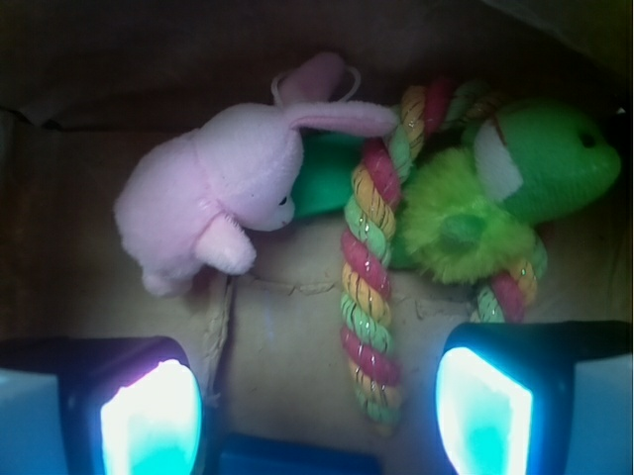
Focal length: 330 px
<question>If x-coordinates increased from the right edge toward the left edge, would the pink plush bunny have a lower x-coordinate than the green plush toy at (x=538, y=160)?
1. yes
2. no</question>
<answer>2.</answer>
<question>Is a rightward sweep from the image centre the one that risks meeting the green plush toy?
1. no
2. yes</question>
<answer>2.</answer>
<question>After a pan to centre the pink plush bunny that stops halfway, on which side of centre does the pink plush bunny remain, right or left?
1. left
2. right</question>
<answer>1.</answer>
